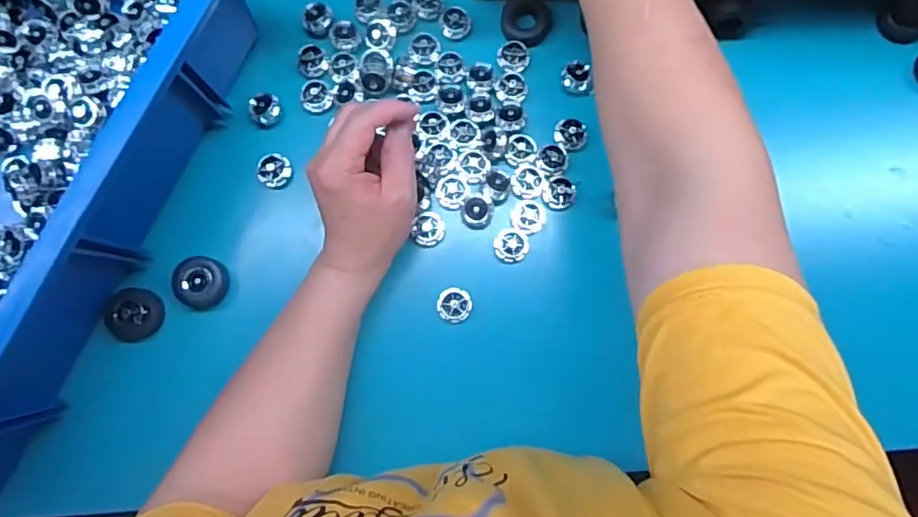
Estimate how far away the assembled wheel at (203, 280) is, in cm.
43.7
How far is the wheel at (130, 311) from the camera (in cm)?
42.9
